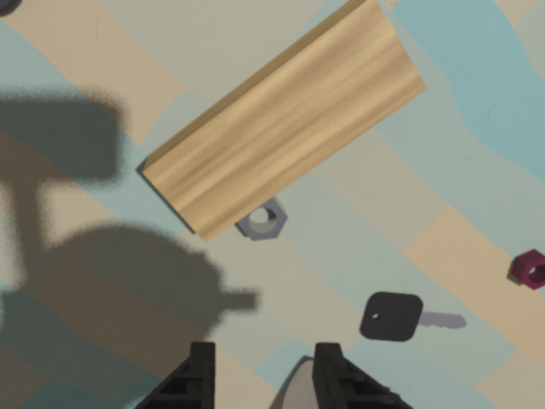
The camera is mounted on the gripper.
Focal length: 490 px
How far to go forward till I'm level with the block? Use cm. Around 9.2 cm.
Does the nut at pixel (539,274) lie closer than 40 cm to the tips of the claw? Yes.
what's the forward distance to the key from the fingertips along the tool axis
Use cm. Around 11.0 cm.
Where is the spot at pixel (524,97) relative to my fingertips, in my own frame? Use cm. Right 11.7 cm, then up 3.4 cm, then forward 11.7 cm.
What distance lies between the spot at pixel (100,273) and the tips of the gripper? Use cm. Around 13.7 cm.
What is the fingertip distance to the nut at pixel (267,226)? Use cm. Around 10.9 cm.
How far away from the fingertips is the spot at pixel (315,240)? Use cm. Around 12.2 cm.
